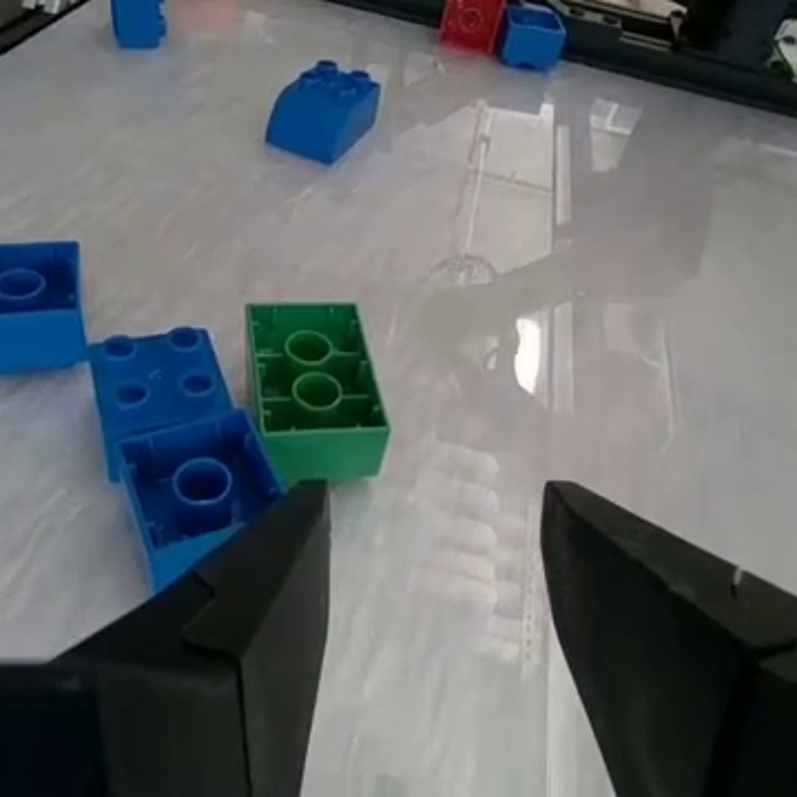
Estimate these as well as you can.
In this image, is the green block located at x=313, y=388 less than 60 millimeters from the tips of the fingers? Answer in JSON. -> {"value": false}
